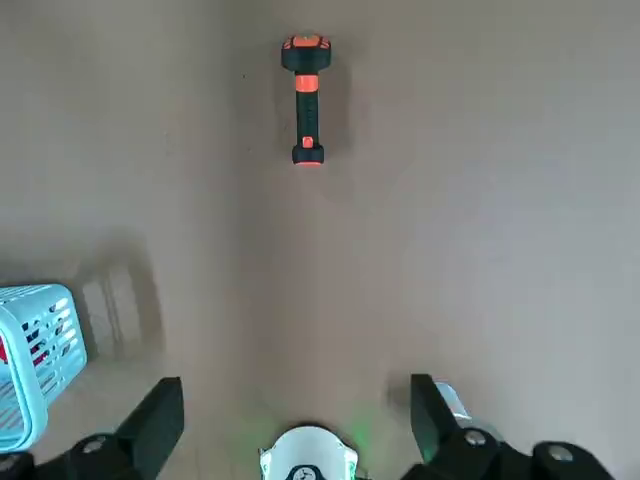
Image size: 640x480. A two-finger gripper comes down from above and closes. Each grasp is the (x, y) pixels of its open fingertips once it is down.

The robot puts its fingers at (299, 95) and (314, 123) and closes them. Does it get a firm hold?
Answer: No

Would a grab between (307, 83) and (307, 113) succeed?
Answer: No

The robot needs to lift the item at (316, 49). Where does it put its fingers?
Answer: [[290, 103], [324, 103]]

